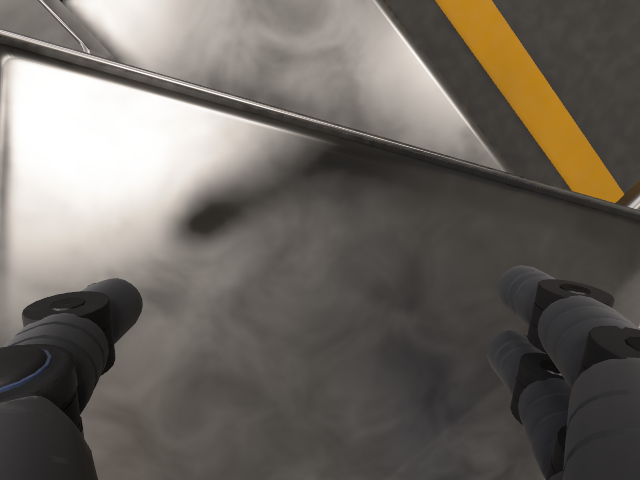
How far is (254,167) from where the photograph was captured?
0.205m

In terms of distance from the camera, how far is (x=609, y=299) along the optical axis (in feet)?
0.364

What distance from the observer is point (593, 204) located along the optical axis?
20.9cm

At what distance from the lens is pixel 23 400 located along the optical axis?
71 mm

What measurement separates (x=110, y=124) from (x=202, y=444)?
0.221 metres

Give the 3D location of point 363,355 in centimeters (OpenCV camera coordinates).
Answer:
(3.1, 8.3, 25.0)

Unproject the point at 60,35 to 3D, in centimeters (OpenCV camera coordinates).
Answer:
(-17.3, -13.7, 23.4)

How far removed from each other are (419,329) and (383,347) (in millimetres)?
29

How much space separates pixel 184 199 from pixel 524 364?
185 millimetres

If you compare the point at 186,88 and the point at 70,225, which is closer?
the point at 186,88

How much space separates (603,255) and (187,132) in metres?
0.294

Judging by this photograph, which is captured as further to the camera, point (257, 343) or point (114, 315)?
point (257, 343)

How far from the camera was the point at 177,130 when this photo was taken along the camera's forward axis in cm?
19.4

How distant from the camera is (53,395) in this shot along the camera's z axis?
0.078m

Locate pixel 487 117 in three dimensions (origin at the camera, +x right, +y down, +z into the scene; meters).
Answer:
(0.510, -0.373, 1.066)

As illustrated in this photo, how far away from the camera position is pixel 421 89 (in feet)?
0.815

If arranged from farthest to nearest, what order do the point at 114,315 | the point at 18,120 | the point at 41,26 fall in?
the point at 41,26, the point at 18,120, the point at 114,315

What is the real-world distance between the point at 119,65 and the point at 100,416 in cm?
22.1

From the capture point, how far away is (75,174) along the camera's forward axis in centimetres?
19.3

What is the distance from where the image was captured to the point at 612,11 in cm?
100.3

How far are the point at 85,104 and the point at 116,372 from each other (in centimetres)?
16.4

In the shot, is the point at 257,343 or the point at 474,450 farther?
the point at 474,450

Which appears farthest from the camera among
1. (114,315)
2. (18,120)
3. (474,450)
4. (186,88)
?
(474,450)
